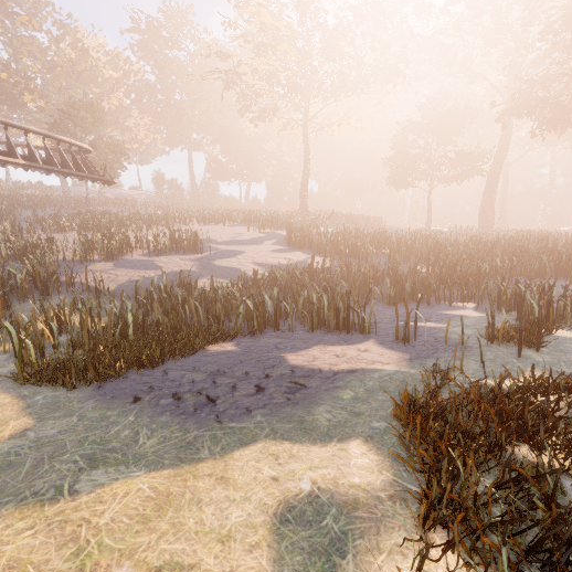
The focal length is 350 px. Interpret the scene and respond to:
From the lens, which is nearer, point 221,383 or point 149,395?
point 149,395

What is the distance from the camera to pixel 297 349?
27.0 feet

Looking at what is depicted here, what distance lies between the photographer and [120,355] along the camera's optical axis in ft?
23.8

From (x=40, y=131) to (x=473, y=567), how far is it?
71.7ft

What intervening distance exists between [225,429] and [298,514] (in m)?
1.77

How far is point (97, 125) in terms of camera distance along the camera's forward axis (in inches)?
1576

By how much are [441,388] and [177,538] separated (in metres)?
4.05

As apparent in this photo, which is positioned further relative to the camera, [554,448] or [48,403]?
[48,403]

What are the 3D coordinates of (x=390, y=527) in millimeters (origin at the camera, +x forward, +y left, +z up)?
(2966, -904, -2099)

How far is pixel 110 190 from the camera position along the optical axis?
76313 millimetres

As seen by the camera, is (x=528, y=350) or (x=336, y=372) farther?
(x=528, y=350)

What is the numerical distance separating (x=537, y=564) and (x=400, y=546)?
1063 mm

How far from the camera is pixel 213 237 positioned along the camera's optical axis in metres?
26.3

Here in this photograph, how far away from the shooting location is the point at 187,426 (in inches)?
186

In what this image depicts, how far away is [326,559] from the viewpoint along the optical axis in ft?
8.74

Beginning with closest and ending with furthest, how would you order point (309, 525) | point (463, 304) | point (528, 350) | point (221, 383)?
point (309, 525)
point (221, 383)
point (528, 350)
point (463, 304)

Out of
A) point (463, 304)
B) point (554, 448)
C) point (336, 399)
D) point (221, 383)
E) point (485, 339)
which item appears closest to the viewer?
point (554, 448)

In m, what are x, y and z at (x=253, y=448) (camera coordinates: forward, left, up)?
(4.15, 0.39, -1.97)

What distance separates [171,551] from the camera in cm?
273

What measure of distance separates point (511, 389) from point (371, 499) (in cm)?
298

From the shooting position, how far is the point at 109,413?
519 cm

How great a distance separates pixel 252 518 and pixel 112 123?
212 ft

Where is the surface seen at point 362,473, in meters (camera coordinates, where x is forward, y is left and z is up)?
(3.68, -0.82, -2.01)
